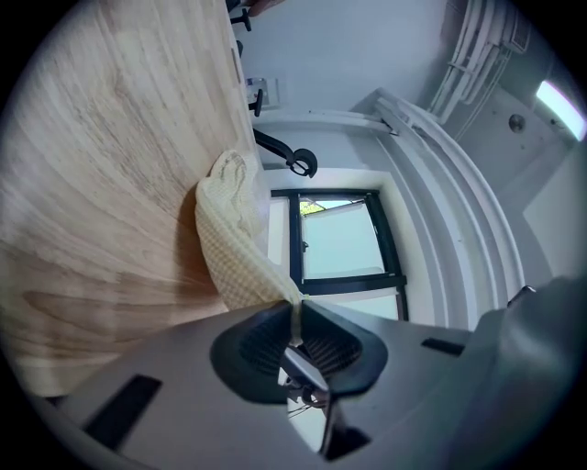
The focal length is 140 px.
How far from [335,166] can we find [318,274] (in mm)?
982

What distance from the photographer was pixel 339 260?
125.6cm

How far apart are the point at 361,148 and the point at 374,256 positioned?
116.0 centimetres

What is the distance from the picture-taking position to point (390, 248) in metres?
1.066

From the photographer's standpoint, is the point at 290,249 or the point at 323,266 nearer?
the point at 290,249

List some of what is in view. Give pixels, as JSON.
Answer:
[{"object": "knit cloth", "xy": [234, 240]}]

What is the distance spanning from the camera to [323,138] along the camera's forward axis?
132.4 centimetres

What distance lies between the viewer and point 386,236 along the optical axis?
111.9 cm

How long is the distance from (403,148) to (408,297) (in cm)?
145.1

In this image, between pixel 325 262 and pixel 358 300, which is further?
pixel 325 262

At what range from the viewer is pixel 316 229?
4.723 ft

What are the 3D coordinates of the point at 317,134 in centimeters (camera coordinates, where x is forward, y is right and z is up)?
(135.2, 27.4, 110.8)

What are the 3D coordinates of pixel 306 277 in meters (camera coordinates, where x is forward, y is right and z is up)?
(1.258, 0.126, -0.420)

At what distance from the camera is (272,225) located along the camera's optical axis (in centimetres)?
120.5

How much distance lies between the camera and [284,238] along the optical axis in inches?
45.15

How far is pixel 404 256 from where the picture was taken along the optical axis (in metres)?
0.929

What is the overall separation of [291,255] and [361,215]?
34.49 inches

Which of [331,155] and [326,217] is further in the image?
[326,217]
